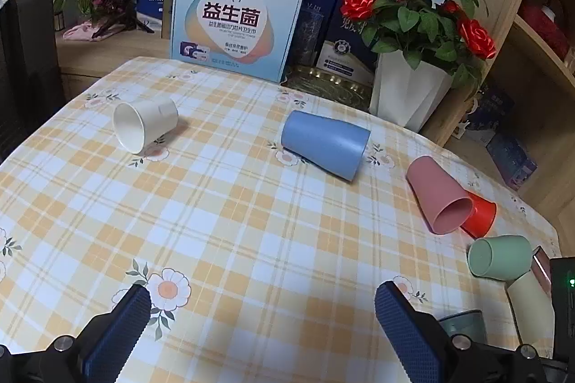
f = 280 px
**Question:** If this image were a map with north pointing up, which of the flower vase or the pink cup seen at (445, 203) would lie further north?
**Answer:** The flower vase.

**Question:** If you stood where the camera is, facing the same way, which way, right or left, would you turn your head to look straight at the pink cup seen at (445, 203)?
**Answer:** Right.

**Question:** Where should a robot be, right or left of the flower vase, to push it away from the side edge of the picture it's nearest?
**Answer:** Right.

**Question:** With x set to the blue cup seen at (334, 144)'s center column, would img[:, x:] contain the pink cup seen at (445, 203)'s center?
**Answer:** Yes.

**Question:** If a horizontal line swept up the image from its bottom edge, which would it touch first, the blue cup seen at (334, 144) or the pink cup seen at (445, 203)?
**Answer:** The pink cup.

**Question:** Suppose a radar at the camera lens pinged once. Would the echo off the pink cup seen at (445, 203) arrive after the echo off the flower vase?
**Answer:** No.

